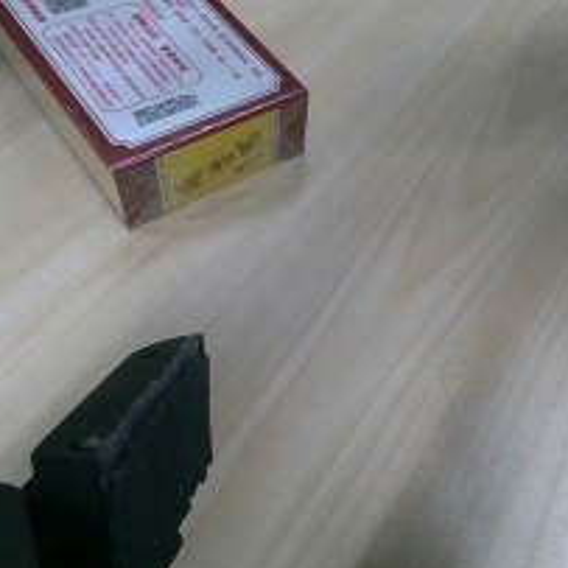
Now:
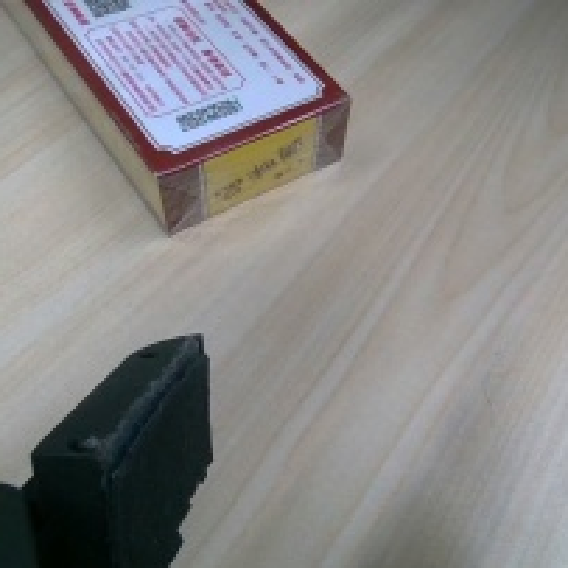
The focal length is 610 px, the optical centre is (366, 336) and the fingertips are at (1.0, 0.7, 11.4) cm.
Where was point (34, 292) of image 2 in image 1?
out of view
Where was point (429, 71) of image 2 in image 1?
[392, 64]
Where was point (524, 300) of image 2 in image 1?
[484, 289]
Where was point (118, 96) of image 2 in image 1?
[75, 92]
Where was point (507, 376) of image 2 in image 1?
[466, 364]
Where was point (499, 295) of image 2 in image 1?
[459, 284]
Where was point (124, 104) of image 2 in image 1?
[80, 100]
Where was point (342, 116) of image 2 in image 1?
[301, 109]
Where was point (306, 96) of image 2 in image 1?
[263, 90]
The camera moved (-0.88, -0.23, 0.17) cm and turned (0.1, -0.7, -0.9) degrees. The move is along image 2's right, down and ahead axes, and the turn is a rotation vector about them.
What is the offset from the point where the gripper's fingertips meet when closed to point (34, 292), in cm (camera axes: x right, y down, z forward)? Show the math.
Same point in image 1: out of view, so can't triangulate
Depth: about 15.1 cm
Right of the camera = (x - centre x) * depth / focal length = (34 - 366) * 15.1 / 610 = -8.2 cm
Down from the camera = (y - centre y) * depth / focal length = (292 - 336) * 15.1 / 610 = -1.1 cm
From the fingertips = (right, down, depth) - fingertips = (-8.2, -1.1, 15.1) - (1.0, 0.7, 11.4) = (-9.2, -1.8, 3.7) cm
Between the fingers? no
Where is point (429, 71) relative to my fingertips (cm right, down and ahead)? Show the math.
Same point in image 1: (392, 64)
Lens distortion: small
With the camera's turn undone = (392, 64) rotated by (-0.1, 0.7, 0.9) degrees = (404, 66)
Parallax in x = 404 - 429 = -25 px
Pixels from centre = 404 - 366 = 38 px
Depth = (focal length * move right - pixels from centre * move ahead) / parallax = (610 * (-0.88) - 38 * 0.17) / (-25) = (-536.8 - 6.46) / (-25) = -543.26 / (-25) = 21.7 cm
Right of the camera = (x - centre x) * depth / focal length = (429 - 366) * 21.7 / 610 = 2.2 cm
Down from the camera = (y - centre y) * depth / focal length = (71 - 336) * 21.7 / 610 = -9.4 cm
From the fingertips = (right, down, depth) - fingertips = (2.2, -9.4, 21.7) - (1.0, 0.7, 11.4) = (1.2, -10.1, 10.3) cm
Between the fingers? no
